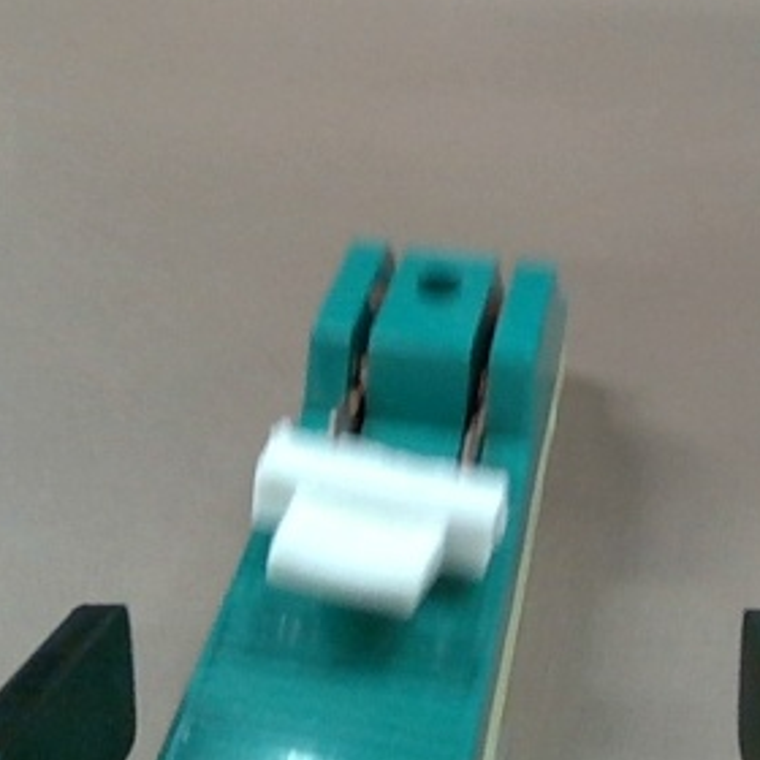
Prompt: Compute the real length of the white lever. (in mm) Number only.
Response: 38

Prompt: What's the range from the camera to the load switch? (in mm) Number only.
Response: 158

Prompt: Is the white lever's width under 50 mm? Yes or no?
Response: yes

